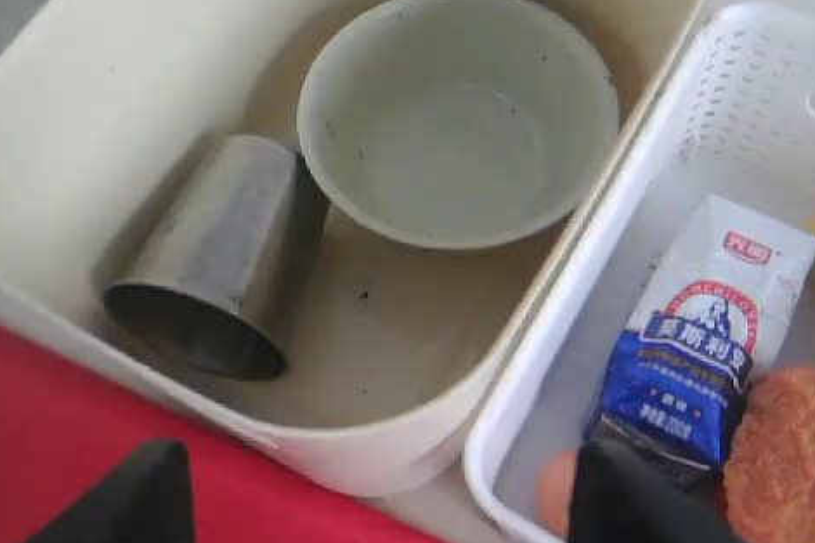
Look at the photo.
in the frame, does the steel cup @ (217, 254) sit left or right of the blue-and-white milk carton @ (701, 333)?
Left.
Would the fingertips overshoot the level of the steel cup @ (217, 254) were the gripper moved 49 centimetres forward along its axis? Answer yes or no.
Yes.
